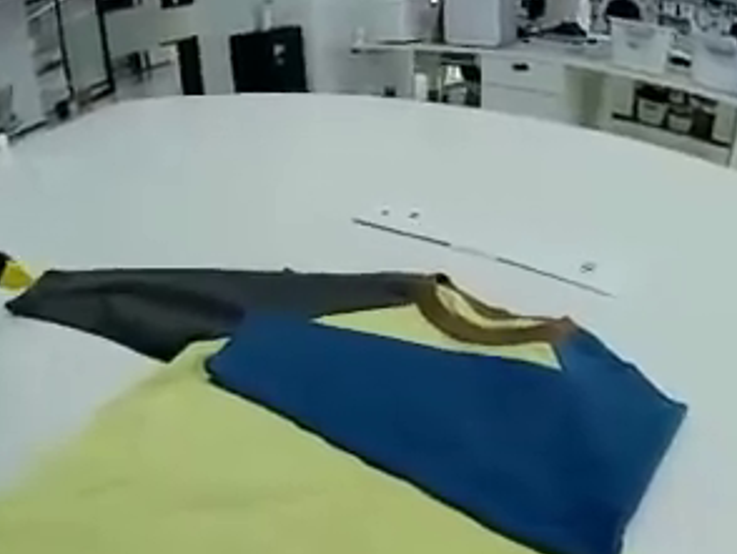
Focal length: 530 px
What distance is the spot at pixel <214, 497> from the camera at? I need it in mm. 273 mm.
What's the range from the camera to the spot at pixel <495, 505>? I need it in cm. 25.4 cm.
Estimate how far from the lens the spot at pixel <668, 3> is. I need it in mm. 5050 mm.
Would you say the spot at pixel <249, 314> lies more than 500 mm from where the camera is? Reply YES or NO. NO.
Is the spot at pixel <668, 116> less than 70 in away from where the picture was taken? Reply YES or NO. NO.
